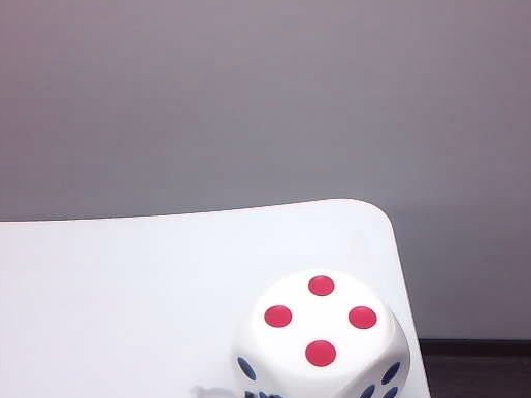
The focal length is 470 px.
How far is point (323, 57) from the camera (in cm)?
69.0
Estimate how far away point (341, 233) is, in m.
0.448
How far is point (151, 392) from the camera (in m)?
0.320
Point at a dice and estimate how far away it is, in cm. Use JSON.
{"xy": [320, 344], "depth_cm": 24.8}
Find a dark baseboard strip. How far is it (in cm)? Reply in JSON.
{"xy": [432, 345], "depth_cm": 110.1}
